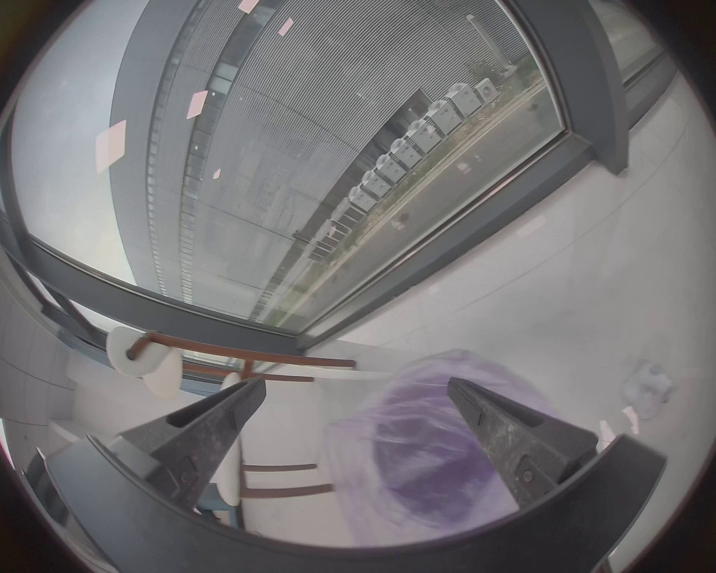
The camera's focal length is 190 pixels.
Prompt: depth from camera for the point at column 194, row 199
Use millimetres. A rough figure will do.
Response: 373 mm.

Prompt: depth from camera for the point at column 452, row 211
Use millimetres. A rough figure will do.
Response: 465 mm.

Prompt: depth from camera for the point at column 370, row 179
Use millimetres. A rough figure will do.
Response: 394 mm.

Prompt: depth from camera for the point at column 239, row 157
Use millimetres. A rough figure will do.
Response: 321 mm.

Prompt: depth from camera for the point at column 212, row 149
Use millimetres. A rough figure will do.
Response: 291 mm.

